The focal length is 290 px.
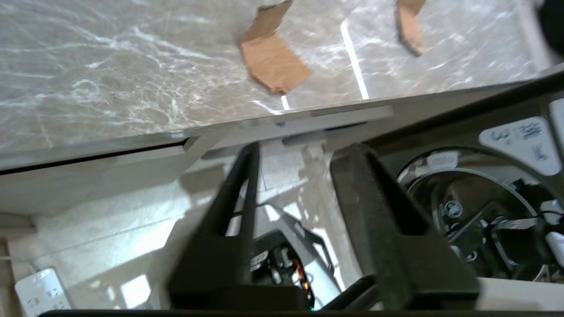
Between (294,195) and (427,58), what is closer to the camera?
(427,58)

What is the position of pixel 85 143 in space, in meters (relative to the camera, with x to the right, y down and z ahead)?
(-0.156, -0.014, 0.223)

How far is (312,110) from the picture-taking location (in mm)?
345

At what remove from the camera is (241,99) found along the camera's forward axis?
29.9 centimetres

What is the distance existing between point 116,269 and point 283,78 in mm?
909

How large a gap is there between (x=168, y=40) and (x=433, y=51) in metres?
0.453

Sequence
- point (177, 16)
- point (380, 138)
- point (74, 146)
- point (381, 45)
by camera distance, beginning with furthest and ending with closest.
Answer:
point (380, 138), point (381, 45), point (177, 16), point (74, 146)

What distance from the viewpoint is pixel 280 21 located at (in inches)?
12.71

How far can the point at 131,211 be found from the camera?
3.165 feet

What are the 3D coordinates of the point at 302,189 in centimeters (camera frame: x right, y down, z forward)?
(8.9, 13.4, 135.2)

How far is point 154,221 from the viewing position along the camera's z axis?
39.10 inches

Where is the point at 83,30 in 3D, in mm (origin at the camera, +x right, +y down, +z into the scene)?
(-170, -112, 241)

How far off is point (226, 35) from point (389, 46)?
0.272 metres

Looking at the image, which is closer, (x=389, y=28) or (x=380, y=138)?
(x=389, y=28)

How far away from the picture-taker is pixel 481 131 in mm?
812

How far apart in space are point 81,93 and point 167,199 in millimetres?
862

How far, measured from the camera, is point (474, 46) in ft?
1.940

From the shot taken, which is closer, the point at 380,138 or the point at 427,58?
the point at 427,58

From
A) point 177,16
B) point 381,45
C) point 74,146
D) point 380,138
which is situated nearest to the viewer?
point 74,146

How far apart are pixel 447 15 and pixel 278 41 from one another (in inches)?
16.98

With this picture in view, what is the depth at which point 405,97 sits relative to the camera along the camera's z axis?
17.25 inches

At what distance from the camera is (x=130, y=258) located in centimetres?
93.4

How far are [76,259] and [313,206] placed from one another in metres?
0.930
